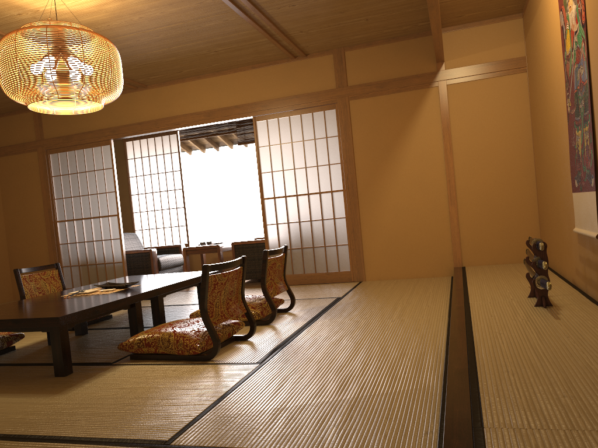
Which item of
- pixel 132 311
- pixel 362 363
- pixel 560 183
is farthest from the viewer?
pixel 560 183

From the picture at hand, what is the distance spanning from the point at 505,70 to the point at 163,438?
183 inches

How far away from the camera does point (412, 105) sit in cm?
532

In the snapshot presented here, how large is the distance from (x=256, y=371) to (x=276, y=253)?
136 cm

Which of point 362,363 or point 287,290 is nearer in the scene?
point 362,363

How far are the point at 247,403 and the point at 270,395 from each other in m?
0.12

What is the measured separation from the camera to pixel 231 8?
415cm

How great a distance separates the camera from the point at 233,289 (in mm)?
3164

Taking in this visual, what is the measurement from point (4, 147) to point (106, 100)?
3807 millimetres

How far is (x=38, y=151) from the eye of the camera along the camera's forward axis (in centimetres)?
672

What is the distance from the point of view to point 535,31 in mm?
4372

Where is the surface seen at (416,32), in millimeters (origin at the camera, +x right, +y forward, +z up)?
(1192, 5246, 2042)

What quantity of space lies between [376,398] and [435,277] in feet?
11.1

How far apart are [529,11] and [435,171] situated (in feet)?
5.38

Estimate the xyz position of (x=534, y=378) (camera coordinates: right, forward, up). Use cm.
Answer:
(86, 189, -53)

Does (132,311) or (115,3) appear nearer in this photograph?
(132,311)

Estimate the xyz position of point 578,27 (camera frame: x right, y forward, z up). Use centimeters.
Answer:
(158, 293, 117)

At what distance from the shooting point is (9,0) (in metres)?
3.71

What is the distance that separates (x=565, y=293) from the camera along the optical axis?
11.1ft

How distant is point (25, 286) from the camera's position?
457 cm

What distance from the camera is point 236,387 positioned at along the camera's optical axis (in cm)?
241

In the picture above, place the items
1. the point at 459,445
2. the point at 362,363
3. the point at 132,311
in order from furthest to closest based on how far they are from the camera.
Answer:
1. the point at 132,311
2. the point at 362,363
3. the point at 459,445

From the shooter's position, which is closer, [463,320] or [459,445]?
[459,445]
